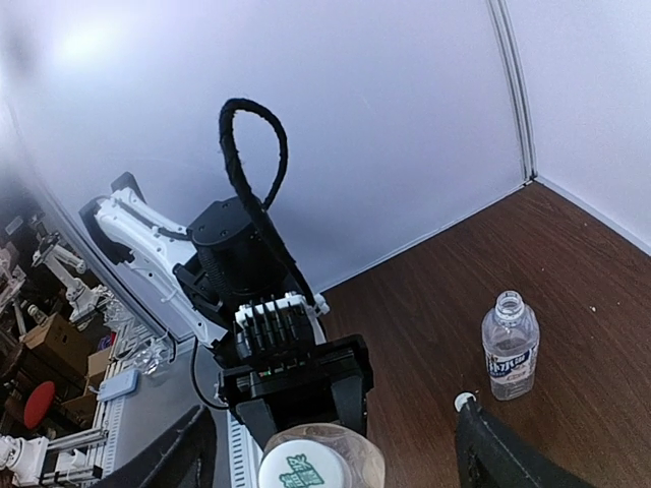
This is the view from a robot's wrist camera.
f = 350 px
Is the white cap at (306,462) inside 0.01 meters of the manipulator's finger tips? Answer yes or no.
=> No.
